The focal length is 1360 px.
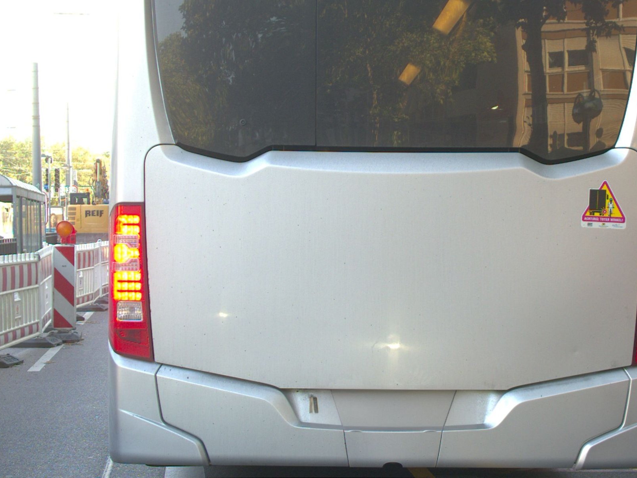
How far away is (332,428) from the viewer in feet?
19.3

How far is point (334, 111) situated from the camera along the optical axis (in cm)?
585

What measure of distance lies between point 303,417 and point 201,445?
18.0 inches

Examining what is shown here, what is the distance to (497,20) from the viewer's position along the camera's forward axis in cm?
586

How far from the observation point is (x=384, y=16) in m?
5.80

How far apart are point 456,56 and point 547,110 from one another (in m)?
0.45

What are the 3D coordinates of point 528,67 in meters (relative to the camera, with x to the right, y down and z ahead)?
(0.90, -0.73, 5.83)

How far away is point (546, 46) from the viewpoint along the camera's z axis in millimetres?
5870

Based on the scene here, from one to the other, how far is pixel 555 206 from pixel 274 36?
1.40 metres

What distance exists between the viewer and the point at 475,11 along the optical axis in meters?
5.88

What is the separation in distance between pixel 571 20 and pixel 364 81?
0.95 metres

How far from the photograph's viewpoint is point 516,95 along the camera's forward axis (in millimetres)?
5818

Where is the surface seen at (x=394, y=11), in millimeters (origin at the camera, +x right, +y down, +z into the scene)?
(327, -969, 5861)

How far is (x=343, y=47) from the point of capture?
19.2 ft

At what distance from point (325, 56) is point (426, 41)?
0.44 meters

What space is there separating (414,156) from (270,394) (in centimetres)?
119

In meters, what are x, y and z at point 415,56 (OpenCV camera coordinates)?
(0.42, -0.78, 5.86)

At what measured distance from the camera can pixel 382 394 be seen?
5841 millimetres
